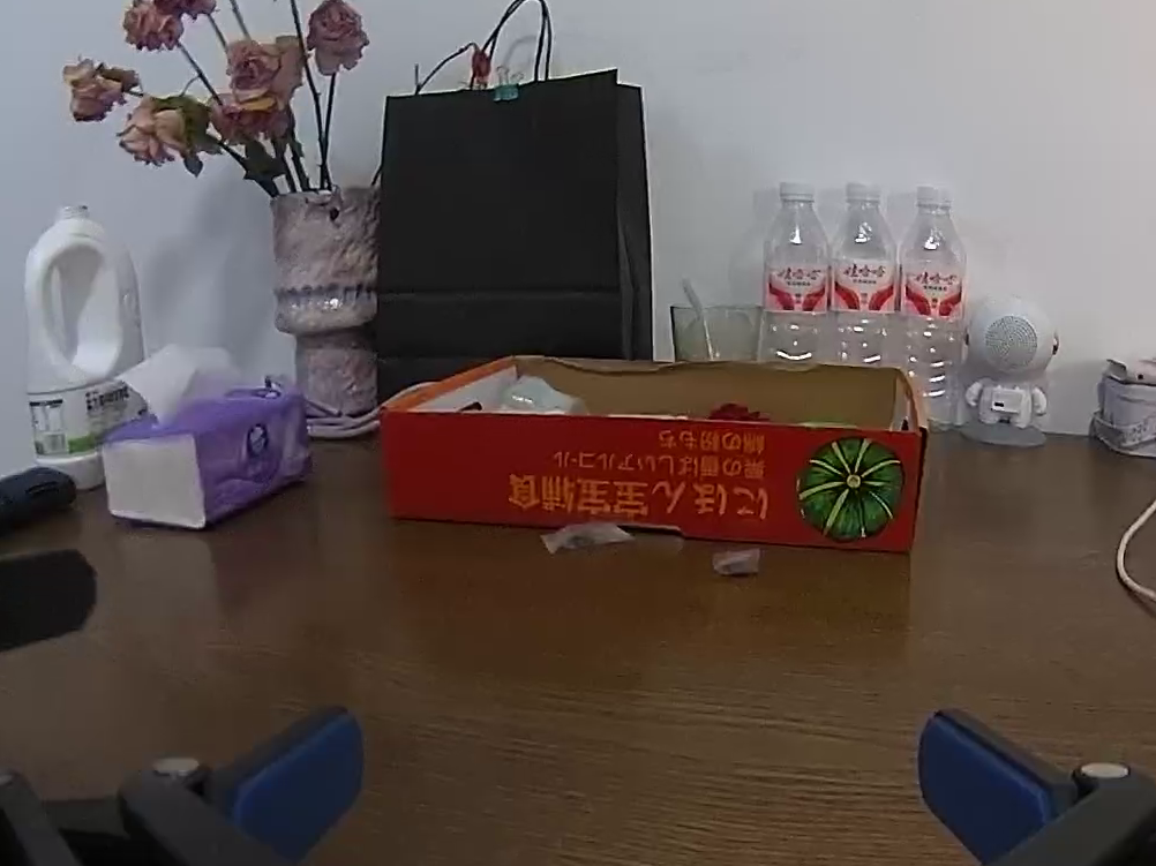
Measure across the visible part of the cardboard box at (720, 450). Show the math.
Physical size ~ 31.7 cm
Endpoints: (381, 431), (921, 462)
Size in the image = sqrt((921 - 381)**2 + (462 - 431)**2) = 541 px
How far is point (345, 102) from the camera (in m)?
0.867
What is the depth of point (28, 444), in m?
1.192
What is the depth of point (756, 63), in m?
0.747
